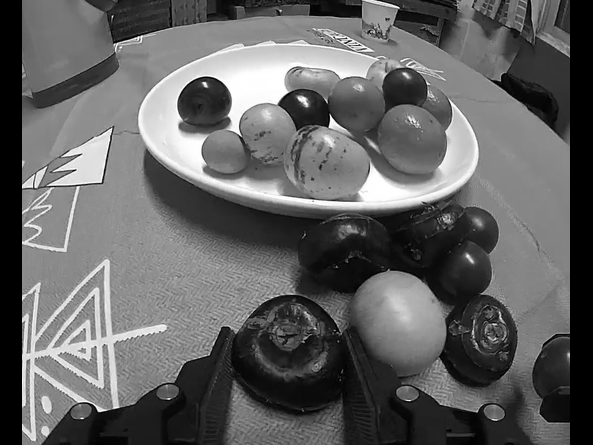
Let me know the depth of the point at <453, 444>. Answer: About 0.057 meters
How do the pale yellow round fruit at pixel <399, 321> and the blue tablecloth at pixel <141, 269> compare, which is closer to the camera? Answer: The pale yellow round fruit
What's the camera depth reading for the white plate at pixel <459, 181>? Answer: About 0.154 meters
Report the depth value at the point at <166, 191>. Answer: About 0.184 meters
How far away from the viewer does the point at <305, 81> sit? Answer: About 0.224 meters
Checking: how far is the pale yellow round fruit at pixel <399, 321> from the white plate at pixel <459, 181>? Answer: About 0.099 meters
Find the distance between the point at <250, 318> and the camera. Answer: About 0.115 meters
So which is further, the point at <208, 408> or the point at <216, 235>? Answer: The point at <216, 235>
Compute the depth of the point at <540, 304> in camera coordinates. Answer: About 0.140 meters
